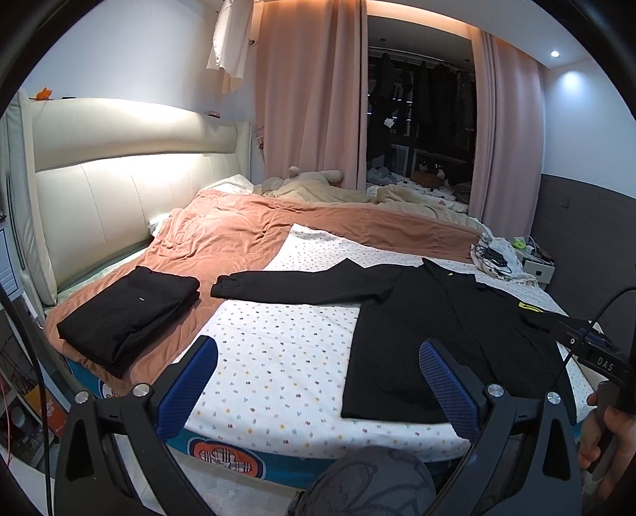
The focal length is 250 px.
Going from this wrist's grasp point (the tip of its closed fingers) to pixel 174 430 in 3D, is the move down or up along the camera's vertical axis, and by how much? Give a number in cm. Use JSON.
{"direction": "down", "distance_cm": 2.4}

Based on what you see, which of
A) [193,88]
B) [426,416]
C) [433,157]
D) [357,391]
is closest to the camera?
[426,416]

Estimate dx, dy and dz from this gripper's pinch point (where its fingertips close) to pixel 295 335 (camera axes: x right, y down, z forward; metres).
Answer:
(-0.041, 0.104, 0.346)

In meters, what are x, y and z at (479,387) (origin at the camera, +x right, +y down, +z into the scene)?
(0.062, 0.046, 0.069)

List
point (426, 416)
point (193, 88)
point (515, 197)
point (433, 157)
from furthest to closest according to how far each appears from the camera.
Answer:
1. point (433, 157)
2. point (515, 197)
3. point (193, 88)
4. point (426, 416)

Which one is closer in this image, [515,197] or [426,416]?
[426,416]

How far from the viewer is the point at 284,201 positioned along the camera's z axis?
1117 millimetres

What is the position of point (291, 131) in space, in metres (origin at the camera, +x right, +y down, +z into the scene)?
(-0.172, -0.978, 1.565)

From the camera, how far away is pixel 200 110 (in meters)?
1.124

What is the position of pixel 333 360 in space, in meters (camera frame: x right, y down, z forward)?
(0.033, 0.171, 0.422)

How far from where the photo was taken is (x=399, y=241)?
3.379 feet

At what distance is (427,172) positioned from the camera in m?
2.170

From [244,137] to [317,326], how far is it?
1.600 meters

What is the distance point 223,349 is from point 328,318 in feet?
0.794

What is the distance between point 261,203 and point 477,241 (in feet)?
3.531

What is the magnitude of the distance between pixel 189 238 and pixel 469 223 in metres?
1.326

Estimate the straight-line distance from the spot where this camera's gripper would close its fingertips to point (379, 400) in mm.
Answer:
266

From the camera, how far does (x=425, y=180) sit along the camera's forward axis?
2.061 meters

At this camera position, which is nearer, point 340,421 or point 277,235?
point 340,421

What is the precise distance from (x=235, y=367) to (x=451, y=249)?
1058 mm

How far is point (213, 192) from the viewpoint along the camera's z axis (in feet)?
3.720

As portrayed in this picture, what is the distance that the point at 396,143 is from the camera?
2.238 m

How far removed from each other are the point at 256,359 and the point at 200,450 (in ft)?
0.680

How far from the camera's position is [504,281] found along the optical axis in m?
0.803

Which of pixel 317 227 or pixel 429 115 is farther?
pixel 429 115

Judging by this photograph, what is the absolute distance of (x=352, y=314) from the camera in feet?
1.854

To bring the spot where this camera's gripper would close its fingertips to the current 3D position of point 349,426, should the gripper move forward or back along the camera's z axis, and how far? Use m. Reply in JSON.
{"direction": "forward", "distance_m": 0.149}
